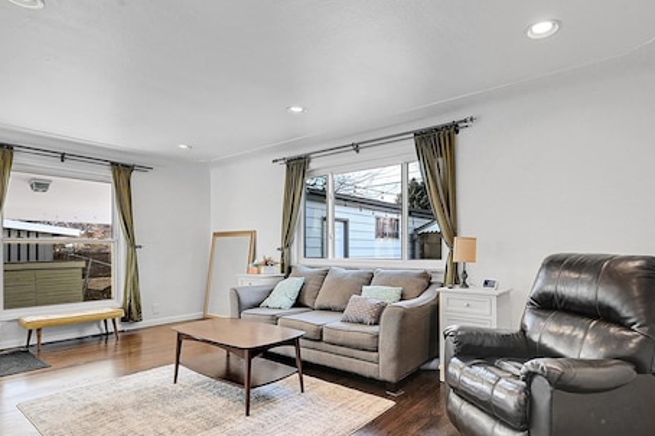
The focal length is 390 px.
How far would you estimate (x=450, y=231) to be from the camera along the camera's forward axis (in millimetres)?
3748

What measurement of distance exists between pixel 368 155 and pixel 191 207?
130 inches

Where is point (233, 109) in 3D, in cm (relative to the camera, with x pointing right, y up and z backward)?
(-89, 104, -401)

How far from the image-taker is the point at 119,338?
5140 millimetres

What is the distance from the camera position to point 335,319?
370 centimetres

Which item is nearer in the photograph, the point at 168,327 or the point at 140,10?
the point at 140,10

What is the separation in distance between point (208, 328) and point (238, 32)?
2242 millimetres

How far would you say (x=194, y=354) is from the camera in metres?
4.28

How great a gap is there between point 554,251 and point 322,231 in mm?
2863

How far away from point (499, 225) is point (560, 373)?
206cm

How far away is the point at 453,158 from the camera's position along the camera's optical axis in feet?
12.6

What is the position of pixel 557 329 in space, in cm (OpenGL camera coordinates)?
(138, -67, -220)

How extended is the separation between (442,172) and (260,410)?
2.68 metres

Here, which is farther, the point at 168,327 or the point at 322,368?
the point at 168,327

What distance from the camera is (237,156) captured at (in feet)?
19.8

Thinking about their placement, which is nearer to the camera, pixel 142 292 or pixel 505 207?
pixel 505 207

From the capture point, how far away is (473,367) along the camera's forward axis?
2.06 meters

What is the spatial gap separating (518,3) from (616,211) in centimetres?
176

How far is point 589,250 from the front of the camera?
2.96 metres

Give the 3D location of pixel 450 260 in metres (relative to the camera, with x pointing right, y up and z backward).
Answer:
(1.20, -0.42, -3.70)

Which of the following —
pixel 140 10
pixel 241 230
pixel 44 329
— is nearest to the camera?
pixel 140 10

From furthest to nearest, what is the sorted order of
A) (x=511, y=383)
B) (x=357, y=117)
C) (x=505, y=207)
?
1. (x=357, y=117)
2. (x=505, y=207)
3. (x=511, y=383)

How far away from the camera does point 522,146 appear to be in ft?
11.2
